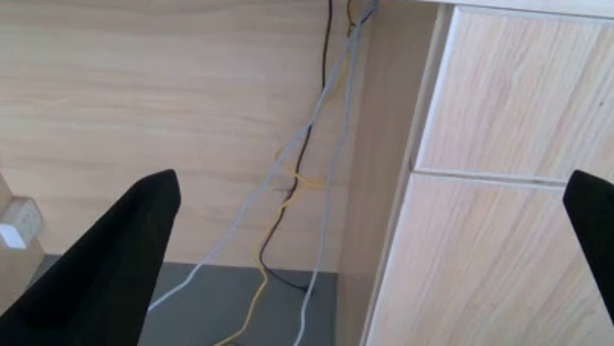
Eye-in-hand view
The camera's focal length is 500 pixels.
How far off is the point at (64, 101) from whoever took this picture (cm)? 102.2 centimeters
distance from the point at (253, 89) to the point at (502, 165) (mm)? 693 millimeters
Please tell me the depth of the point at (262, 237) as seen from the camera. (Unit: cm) 122.8 centimeters
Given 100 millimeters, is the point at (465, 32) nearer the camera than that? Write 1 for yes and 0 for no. 0
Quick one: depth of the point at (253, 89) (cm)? 95.5 centimeters
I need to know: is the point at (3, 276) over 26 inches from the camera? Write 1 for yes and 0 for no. 1
